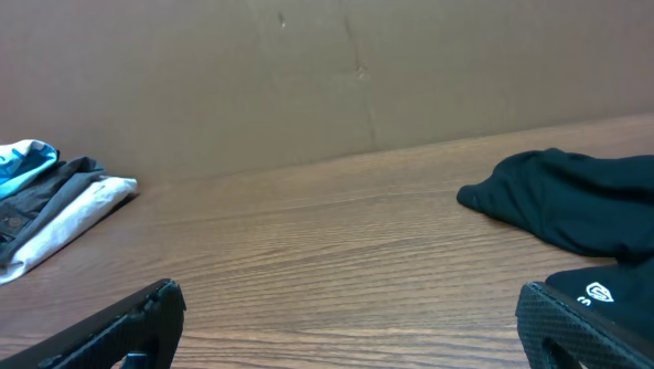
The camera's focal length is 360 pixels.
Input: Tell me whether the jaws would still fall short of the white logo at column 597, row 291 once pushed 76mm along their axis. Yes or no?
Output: Yes
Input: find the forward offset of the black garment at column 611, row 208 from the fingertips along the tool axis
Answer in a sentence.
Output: Looking down the gripper's axis, the fingertips are behind the black garment at column 611, row 208 by 22.2cm.
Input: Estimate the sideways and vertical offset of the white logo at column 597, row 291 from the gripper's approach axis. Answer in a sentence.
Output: In the gripper frame, pointing the fingers straight at the white logo at column 597, row 291 calls for a shift of 18.6cm right and 12.4cm down.
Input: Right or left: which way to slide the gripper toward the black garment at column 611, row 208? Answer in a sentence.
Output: To grasp the black garment at column 611, row 208, the jaws have to slide right.
